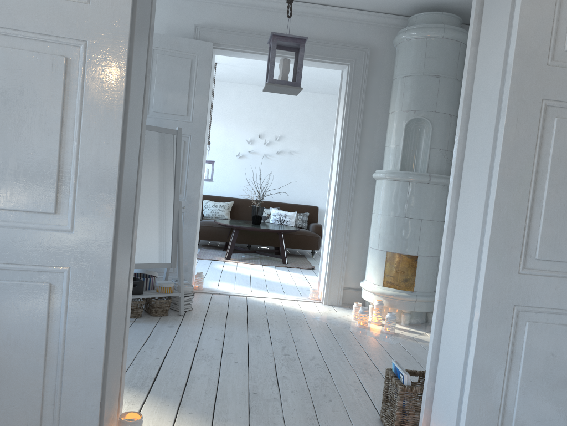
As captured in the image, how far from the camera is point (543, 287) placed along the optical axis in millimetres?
1730

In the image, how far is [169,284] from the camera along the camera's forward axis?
3.86 metres

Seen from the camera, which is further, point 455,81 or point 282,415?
point 455,81

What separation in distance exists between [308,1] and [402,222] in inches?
86.4

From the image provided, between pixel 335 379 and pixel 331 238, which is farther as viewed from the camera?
pixel 331 238

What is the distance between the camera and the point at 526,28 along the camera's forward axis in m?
1.65

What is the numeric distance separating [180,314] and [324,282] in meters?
1.55

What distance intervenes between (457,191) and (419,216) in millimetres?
2227

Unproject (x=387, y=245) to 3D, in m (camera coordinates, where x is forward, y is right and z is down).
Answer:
(4.34, 0.92, 0.21)

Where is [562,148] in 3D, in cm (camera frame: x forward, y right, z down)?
(170, 96, -25)

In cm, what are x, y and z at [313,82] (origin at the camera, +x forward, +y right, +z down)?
(789, 48, -223)

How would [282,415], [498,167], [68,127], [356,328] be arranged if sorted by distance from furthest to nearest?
[356,328]
[282,415]
[498,167]
[68,127]

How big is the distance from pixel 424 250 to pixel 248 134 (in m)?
5.05

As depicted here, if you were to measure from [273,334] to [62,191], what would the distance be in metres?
2.37

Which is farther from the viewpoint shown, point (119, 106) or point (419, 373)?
point (419, 373)

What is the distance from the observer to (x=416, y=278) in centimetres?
427

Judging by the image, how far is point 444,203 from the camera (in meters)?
4.29

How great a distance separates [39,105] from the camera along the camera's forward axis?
1524 mm

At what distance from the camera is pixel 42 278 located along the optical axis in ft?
5.18

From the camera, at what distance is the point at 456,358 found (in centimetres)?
188

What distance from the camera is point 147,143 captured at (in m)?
3.82

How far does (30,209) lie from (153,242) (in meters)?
2.35

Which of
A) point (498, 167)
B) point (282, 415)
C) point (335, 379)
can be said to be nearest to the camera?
point (498, 167)
